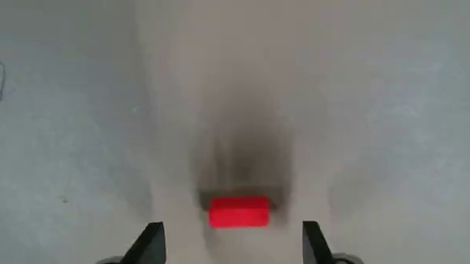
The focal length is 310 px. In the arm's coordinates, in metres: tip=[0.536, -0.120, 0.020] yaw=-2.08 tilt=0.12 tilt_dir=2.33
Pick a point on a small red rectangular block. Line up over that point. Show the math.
Small red rectangular block: at (238, 212)
Where the gripper would land: (236, 224)
Offset right in the image ≈ 0.001 m
Offset up in the image ≈ 0.006 m
Image right, in the arm's axes = (cos(yaw), sin(yaw)) = (cos(-2.08), sin(-2.08)) = (-0.487, -0.873)
Image up, in the arm's axes = (-sin(yaw), cos(yaw)) = (0.873, -0.487)
Move = offset right × image right + offset up × image up = 0.001 × (-0.487, -0.873) + 0.006 × (0.873, -0.487) = (0.005, -0.004) m
New position = tip + move = (0.536, -0.120) + (0.005, -0.004) = (0.541, -0.124) m
Distance to move = √(0.005² + (-0.004)²) = 0.006 m
Lined up already (within 0.02 m)? 0.006 < 0.02, so yes
